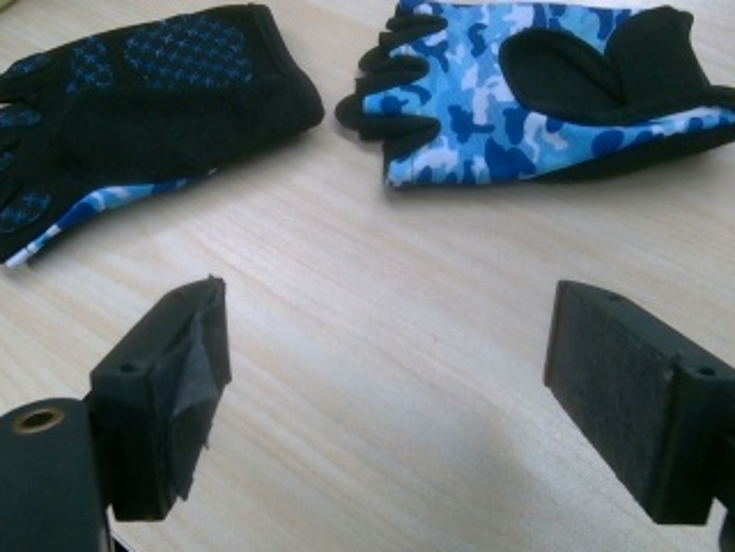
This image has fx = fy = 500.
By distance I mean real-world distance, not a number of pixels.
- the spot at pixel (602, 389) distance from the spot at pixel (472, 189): 9.5 cm
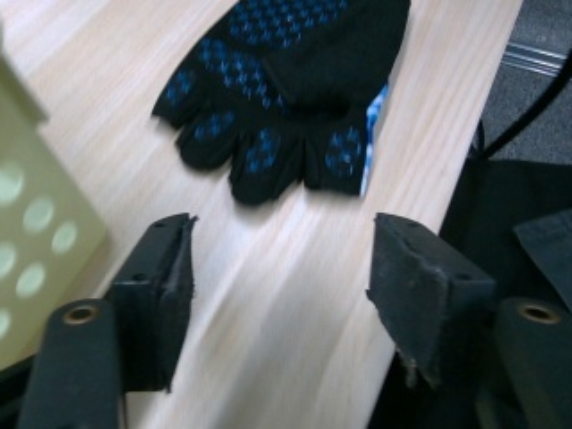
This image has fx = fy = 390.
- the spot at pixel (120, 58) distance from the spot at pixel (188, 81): 4.8 cm
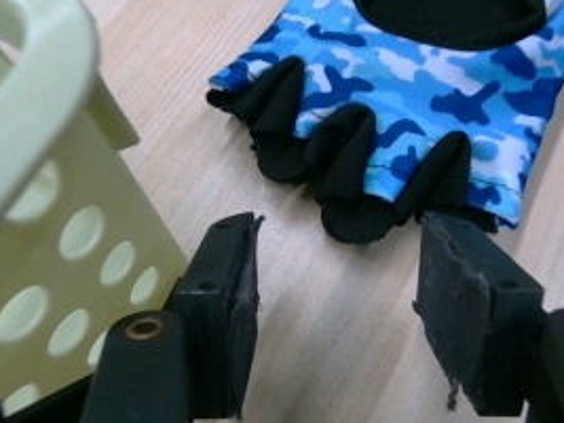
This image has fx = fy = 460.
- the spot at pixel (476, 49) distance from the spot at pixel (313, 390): 9.7 cm
